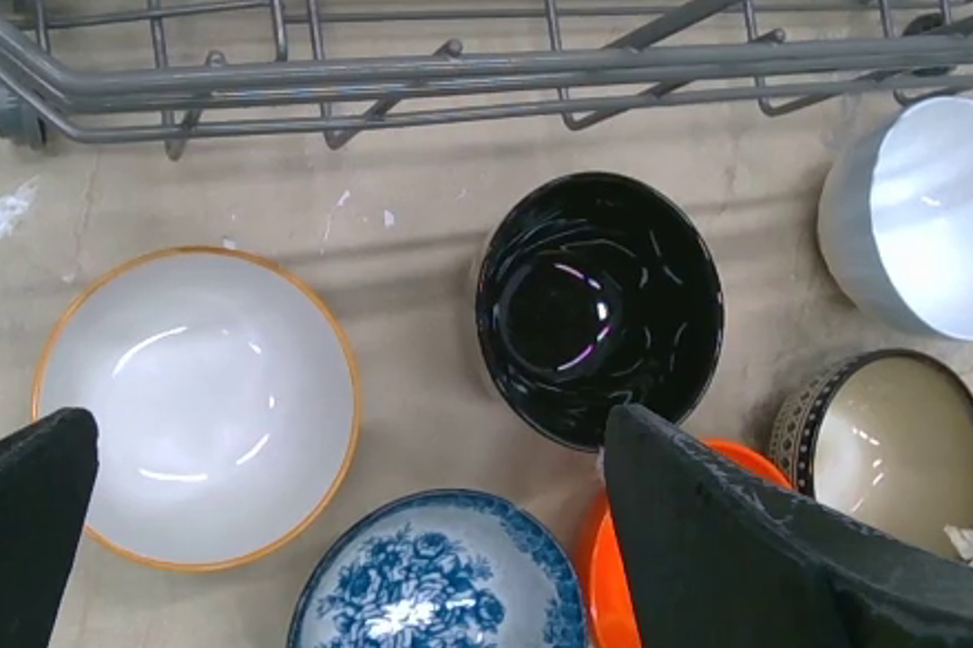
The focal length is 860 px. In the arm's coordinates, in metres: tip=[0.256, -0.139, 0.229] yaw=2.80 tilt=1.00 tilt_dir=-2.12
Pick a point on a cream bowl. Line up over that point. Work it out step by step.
Cream bowl: at (197, 403)
Going straight down, the gripper lands at: (210, 410)
Offset right in the picture ~ -0.004 m
Offset up in the picture ~ 0.003 m
Picture right, in the arm's axes = (cos(yaw), sin(yaw)) = (cos(2.80), sin(2.80)) = (-0.942, 0.335)
Picture up, in the arm's axes = (-sin(yaw), cos(yaw)) = (-0.335, -0.942)
Move = offset right * picture right + offset up * picture up = -0.004 * (-0.942, 0.335) + 0.003 * (-0.335, -0.942) = (0.003, -0.004) m
Target = tip + move = (0.256, -0.139) + (0.003, -0.004) = (0.259, -0.143) m
Length of the move = sqrt(0.003**2 + (-0.004)**2) = 0.005 m
Lined up to begin with (within 0.02 m)? 0.005 < 0.02, so yes
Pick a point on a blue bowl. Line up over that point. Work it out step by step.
Blue bowl: at (434, 640)
Going straight down, the gripper lands at: (210, 410)
Offset right in the picture ~ 0.097 m
Offset up in the picture ~ -0.096 m
Picture right, in the arm's axes = (cos(yaw), sin(yaw)) = (cos(2.80), sin(2.80)) = (-0.942, 0.335)
Picture up, in the arm's axes = (-sin(yaw), cos(yaw)) = (-0.335, -0.942)
Move = offset right * picture right + offset up * picture up = 0.097 * (-0.942, 0.335) + (-0.096) * (-0.335, -0.942) = (-0.059, 0.123) m
Target = tip + move = (0.256, -0.139) + (-0.059, 0.123) = (0.197, -0.016) m
Length of the move = sqrt((-0.059)**2 + 0.123**2) = 0.136 m
Lined up to begin with (within 0.02 m)? 0.136 >= 0.02, so no
